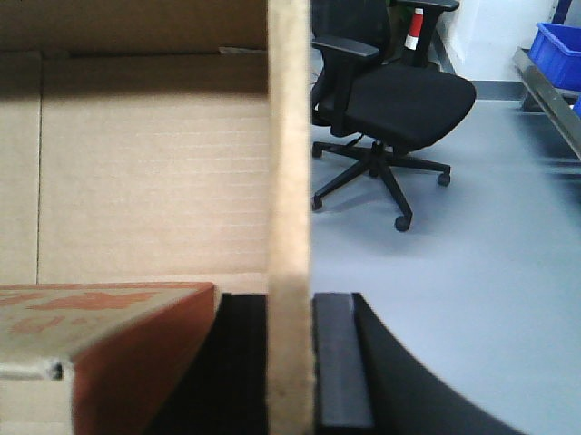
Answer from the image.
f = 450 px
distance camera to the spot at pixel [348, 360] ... 0.079 m
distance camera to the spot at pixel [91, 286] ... 0.246 m
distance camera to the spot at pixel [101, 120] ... 0.270 m
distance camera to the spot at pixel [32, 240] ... 0.268 m
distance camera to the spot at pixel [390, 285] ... 1.487 m
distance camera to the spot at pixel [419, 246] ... 1.082 m
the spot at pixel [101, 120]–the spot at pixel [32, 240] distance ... 0.082 m
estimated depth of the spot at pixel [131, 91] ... 0.272 m
